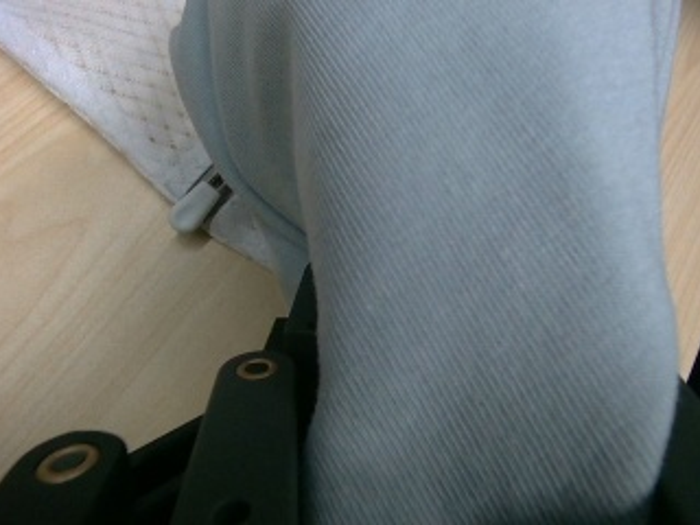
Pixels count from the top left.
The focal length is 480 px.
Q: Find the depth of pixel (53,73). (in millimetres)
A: The depth is 176 millimetres.
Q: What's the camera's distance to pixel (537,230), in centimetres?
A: I'd estimate 6.1 centimetres.
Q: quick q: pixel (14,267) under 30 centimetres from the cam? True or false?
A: true
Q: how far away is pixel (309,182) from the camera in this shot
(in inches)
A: About 2.8 inches.
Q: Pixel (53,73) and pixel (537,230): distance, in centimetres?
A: Estimated: 18.6 centimetres.
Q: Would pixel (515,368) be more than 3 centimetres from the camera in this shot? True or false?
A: true
